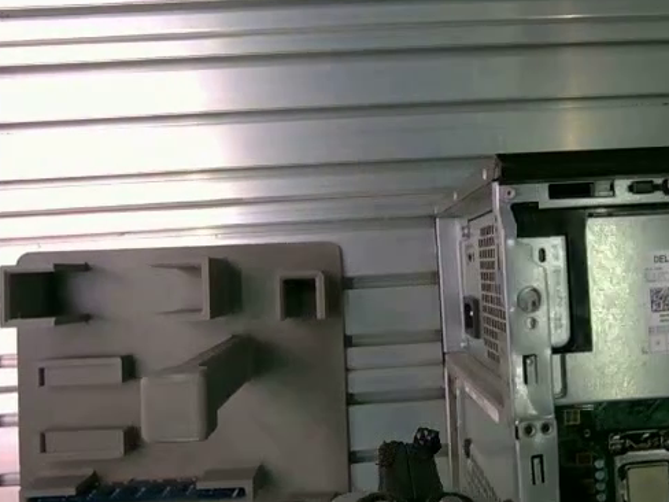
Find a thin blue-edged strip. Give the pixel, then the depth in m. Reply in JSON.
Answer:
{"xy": [129, 494], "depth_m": 0.351}

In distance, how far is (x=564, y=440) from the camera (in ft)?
1.15

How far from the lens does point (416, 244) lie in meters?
0.37

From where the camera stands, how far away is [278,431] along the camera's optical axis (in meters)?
0.37

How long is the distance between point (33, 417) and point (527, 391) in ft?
1.08

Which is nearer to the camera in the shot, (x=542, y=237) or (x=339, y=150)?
(x=542, y=237)

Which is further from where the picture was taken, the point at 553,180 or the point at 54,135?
the point at 54,135

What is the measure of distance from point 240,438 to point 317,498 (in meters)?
0.07

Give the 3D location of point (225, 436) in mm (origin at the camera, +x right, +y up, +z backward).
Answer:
(-72, -124, -368)

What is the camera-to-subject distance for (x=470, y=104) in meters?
0.38

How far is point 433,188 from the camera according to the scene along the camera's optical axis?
0.37 metres

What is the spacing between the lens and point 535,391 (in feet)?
0.66

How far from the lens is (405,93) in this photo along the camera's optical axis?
37.7 centimetres

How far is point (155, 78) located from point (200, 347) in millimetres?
188

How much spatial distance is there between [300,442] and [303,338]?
0.229 ft

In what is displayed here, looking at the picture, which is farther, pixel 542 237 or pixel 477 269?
pixel 477 269

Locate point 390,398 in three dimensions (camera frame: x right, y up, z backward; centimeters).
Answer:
(3.9, -10.2, -37.3)

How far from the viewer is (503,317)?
20.8 centimetres
